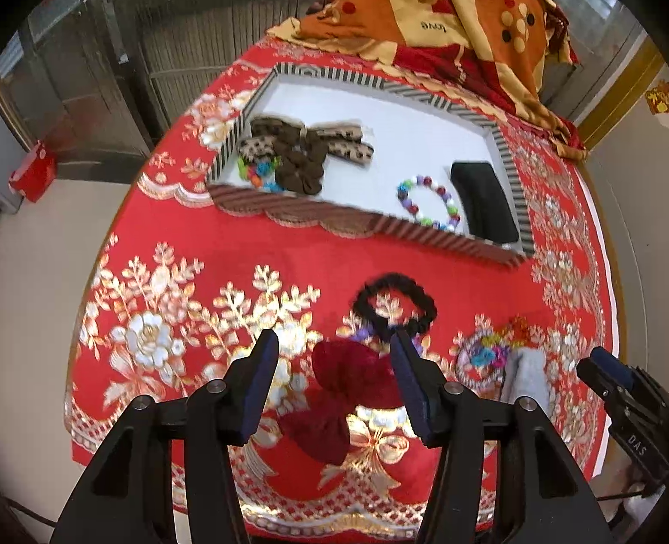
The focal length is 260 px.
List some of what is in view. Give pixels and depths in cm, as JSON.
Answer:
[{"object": "maroon bow", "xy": [349, 384], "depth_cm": 16.8}, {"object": "leopard bow", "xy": [307, 138], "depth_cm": 24.2}, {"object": "bright beads", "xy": [257, 170], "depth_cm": 22.5}, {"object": "striped tray", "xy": [367, 223], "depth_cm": 22.5}]

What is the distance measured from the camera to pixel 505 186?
280 mm

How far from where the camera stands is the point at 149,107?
31.29 inches

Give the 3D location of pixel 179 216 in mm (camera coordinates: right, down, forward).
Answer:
(-151, -54, 222)

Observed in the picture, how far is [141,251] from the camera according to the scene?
0.667 ft

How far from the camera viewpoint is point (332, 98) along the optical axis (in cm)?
30.2

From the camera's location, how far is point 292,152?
0.741ft

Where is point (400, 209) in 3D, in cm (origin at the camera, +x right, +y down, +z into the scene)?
(6.5, -6.2, 25.3)

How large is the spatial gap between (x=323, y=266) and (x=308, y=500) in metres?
0.20

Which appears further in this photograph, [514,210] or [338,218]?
[514,210]

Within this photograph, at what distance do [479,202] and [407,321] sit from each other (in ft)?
0.49

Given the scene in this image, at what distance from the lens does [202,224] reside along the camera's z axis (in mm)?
222

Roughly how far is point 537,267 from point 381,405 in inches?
10.36

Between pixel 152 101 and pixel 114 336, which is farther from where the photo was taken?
pixel 152 101

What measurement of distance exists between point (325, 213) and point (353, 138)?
0.315 feet

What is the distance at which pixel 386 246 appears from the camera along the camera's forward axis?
9.42 inches

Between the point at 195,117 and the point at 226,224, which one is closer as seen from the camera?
the point at 226,224

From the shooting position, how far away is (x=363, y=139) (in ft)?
0.92
